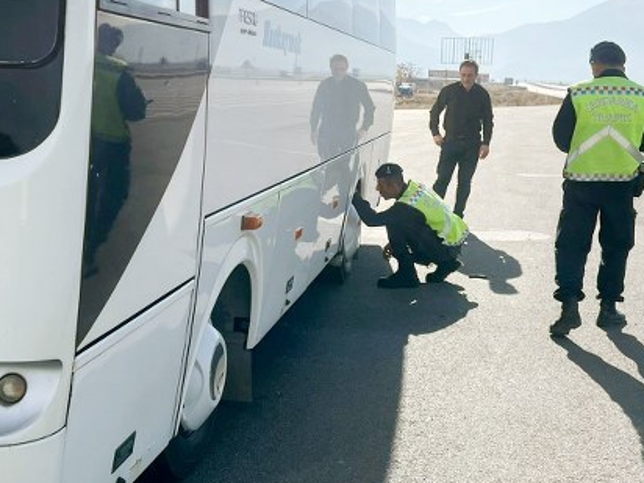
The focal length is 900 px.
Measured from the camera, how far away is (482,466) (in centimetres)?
416

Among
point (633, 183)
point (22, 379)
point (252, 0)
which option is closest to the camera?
point (22, 379)

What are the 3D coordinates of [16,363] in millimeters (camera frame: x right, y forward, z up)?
(-798, 2422, -318)

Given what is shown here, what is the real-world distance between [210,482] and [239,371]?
0.53m

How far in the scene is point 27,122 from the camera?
2.34 meters

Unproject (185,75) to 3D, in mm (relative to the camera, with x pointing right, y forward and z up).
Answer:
(-465, 3078, 567)

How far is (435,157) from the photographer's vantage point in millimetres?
18978

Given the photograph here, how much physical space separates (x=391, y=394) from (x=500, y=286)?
2944 millimetres

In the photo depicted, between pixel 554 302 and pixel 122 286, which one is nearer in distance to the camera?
pixel 122 286

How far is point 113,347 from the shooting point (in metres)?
2.71

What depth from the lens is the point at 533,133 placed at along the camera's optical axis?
2966 cm

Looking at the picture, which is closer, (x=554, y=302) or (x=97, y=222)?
(x=97, y=222)

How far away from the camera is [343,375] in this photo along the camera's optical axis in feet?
17.9

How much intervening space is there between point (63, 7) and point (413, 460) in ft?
8.87

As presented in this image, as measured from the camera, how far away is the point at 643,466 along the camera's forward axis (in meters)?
4.18

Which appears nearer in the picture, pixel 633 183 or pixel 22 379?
pixel 22 379

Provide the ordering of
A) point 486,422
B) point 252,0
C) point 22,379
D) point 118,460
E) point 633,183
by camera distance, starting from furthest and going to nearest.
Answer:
point 633,183 → point 486,422 → point 252,0 → point 118,460 → point 22,379

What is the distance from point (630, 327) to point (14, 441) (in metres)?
5.14

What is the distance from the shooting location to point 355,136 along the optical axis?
24.5 ft

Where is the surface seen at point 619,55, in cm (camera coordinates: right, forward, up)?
(214, 627, 134)

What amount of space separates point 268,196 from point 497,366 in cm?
212

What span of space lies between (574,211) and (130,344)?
4268 millimetres

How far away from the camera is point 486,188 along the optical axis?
14.4 metres
